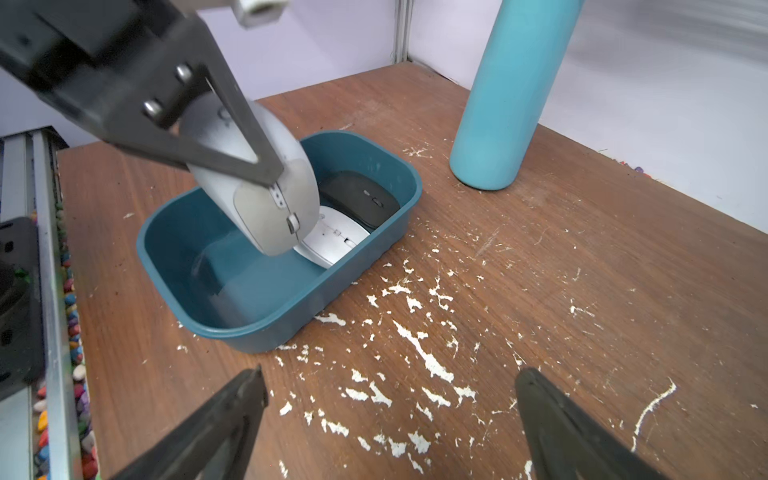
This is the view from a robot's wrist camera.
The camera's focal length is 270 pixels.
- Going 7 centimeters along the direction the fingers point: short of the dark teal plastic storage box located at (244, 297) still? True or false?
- true
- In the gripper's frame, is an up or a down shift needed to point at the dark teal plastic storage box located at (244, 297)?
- down
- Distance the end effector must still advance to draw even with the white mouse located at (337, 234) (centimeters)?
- 17.9 centimeters
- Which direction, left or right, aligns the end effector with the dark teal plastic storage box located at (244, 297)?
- left
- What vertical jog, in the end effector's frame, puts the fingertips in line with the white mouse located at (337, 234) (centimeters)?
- down 3.2 centimeters
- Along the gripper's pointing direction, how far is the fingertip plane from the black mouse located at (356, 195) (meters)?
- 0.240 meters
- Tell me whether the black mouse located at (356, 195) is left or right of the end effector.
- left
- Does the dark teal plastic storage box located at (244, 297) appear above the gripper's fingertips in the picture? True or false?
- true
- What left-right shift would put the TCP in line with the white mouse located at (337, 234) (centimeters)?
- left 4.9 centimeters
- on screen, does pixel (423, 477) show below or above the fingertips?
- below
